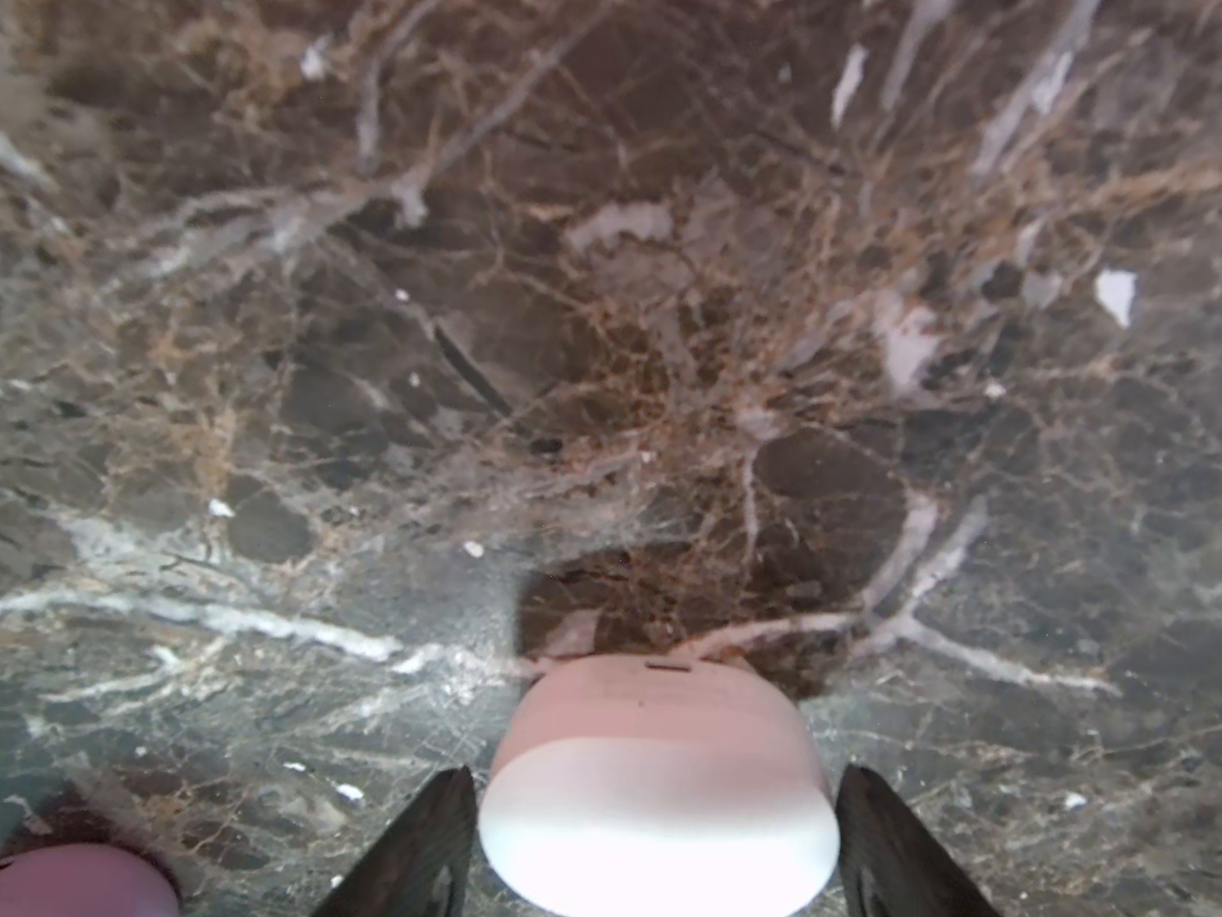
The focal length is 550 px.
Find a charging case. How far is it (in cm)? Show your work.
Location: (654, 819)
Edge pixels: (492, 777), (833, 811)
Apparent size = sqrt((833 - 492)^2 + (811 - 777)^2) = 343 px
Real size: about 5.4 cm
Distance from the camera = focal length * real size / apparent size = 550 * 5.4 / 343 = 8.7 cm
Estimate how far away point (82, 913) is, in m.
0.117
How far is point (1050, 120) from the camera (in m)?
0.075
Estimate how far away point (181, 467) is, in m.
0.098
